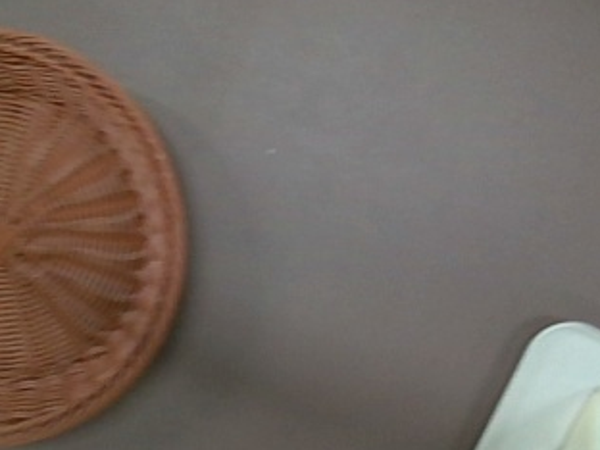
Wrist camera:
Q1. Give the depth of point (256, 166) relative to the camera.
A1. ~56.9 cm

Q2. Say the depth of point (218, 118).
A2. ~56.9 cm

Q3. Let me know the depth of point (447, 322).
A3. ~56.8 cm

